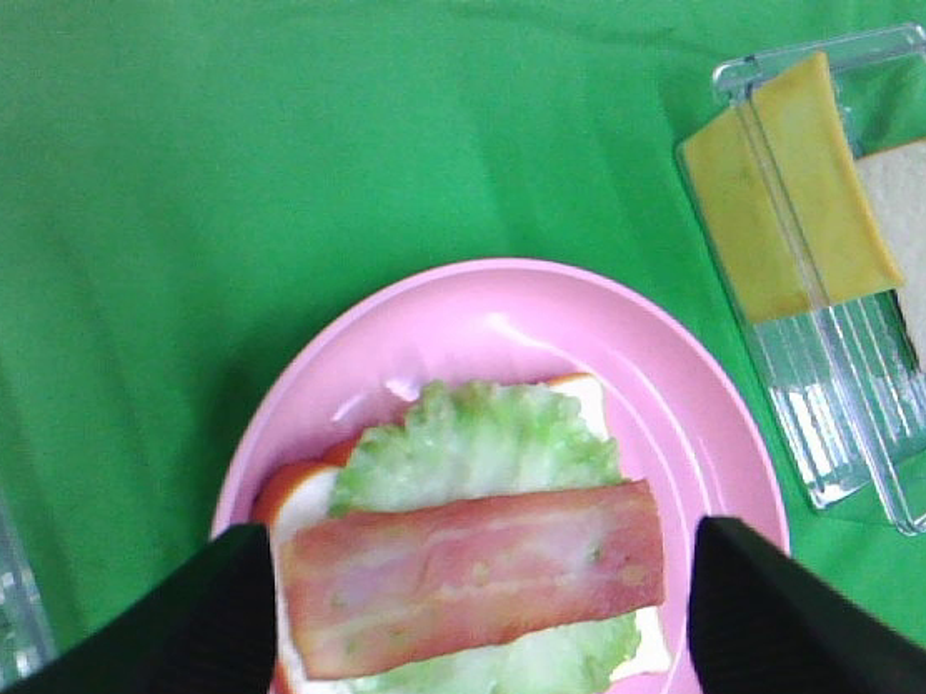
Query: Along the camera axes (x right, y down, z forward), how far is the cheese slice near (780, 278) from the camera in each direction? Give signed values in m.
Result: 0.121, -0.034, 0.331
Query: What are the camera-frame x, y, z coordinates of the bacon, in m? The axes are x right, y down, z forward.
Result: -0.027, 0.065, 0.235
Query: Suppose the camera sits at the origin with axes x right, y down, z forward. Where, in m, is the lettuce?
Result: -0.002, 0.025, 0.261
